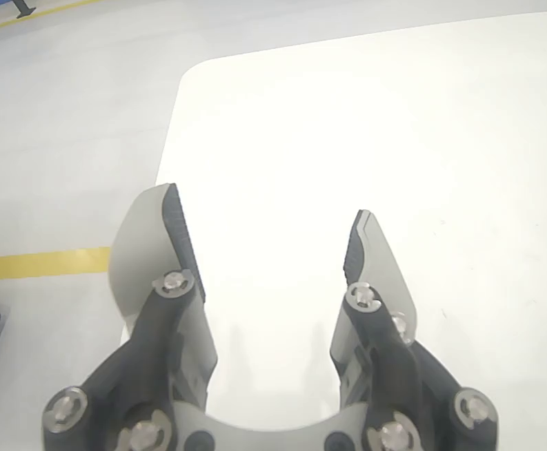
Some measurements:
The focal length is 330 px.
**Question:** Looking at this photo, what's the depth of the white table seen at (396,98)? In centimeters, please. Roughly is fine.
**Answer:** 41 cm

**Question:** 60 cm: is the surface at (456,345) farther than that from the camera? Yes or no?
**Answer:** no

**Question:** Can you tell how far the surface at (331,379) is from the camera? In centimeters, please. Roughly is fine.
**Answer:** 25 cm

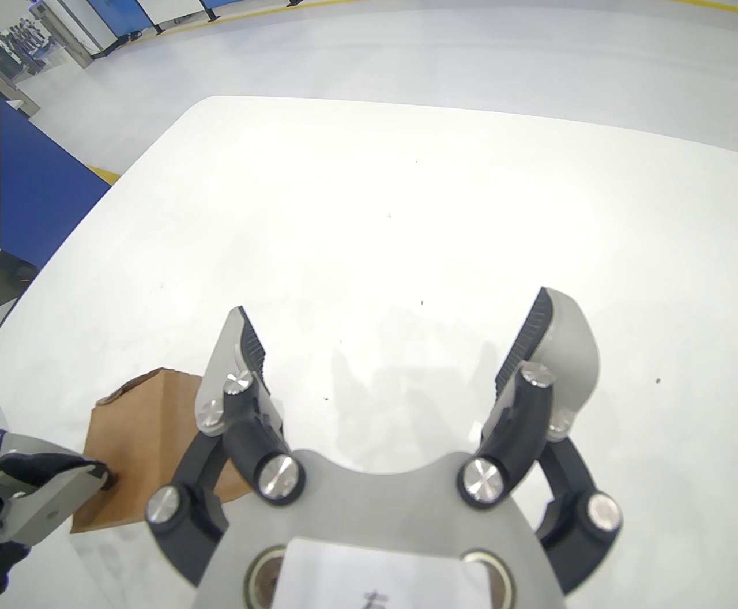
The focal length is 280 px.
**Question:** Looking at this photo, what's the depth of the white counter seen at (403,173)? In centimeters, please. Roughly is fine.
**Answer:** 31 cm

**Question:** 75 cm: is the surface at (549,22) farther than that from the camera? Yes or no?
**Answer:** yes

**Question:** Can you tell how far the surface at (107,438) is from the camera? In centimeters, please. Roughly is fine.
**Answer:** 16 cm

